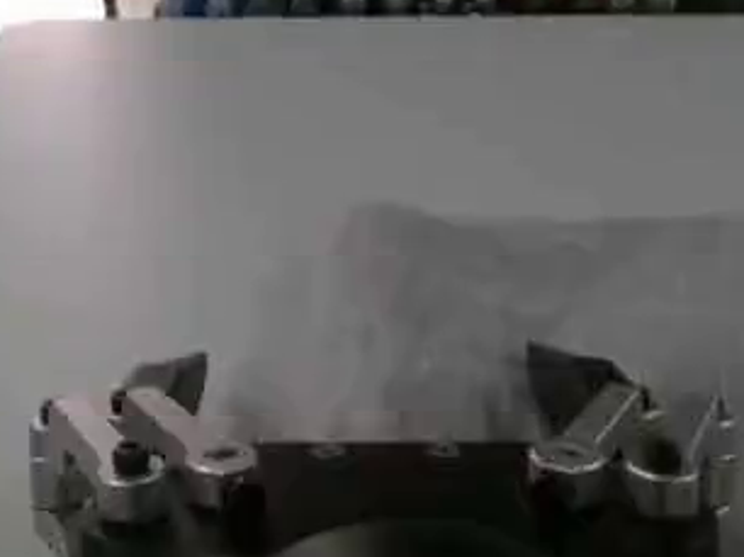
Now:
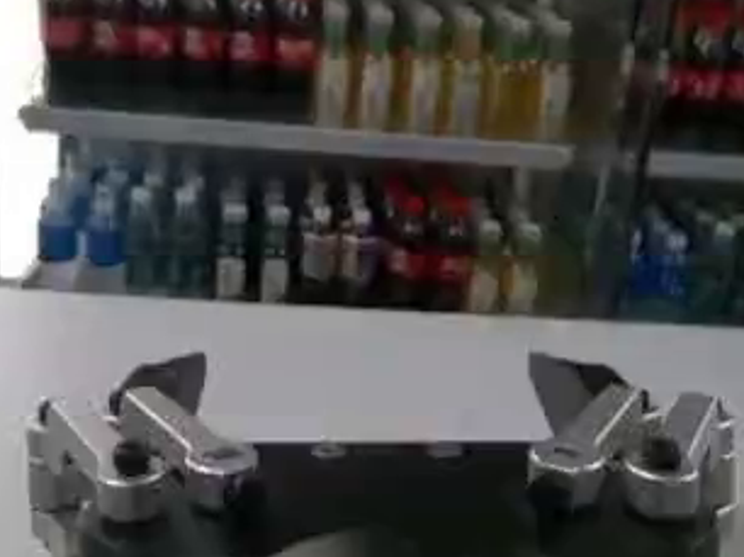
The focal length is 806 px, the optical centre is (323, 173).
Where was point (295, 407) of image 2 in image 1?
[556, 92]
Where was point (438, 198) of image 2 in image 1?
out of view
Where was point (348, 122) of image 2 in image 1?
out of view
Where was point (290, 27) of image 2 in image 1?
out of view
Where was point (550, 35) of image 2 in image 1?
out of view
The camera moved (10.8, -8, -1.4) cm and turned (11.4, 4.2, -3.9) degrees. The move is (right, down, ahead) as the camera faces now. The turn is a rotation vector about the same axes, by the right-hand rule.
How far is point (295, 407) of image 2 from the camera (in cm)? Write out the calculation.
Match in image 1: (556, 92)
Lens distortion: small
With the camera's turn undone = (556, 92) rotated by (-11.4, -4.2, 3.9) degrees = (493, 267)
Shift in x = 493 - 295 = 198 px
Pixels from centre = 493 - 323 = 170 px
Depth = (focal length * move right - pixels from centre * move ahead) / shift = (806 * 10.8 - 170 * (-1.4)) / 198 = (8704.8 - (-238)) / 198 = 8942.8 / 198 = 45.2 cm
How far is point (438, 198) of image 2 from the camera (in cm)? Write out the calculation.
Match in image 1: out of view, so can't triangulate
Depth ~ 142.6 cm
